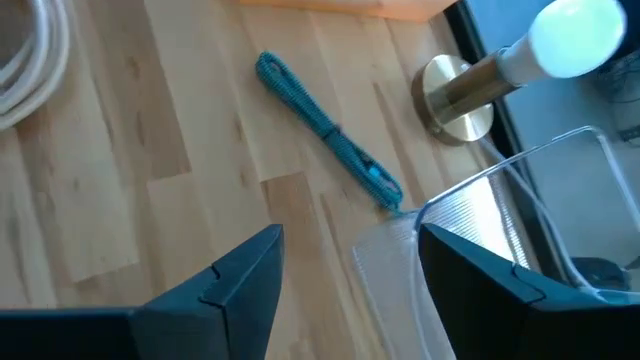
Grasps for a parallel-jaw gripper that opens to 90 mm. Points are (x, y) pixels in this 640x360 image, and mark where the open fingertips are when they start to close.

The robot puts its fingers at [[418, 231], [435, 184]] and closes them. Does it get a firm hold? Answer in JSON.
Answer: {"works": false, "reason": "slips"}

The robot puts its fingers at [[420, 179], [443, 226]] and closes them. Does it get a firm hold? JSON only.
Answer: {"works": true}

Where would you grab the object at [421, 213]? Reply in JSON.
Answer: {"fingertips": [[419, 179], [445, 225]]}

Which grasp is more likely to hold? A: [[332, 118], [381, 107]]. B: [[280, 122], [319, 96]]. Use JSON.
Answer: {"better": "B", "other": "misses"}

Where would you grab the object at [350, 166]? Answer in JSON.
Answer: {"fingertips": [[319, 154], [343, 128]]}

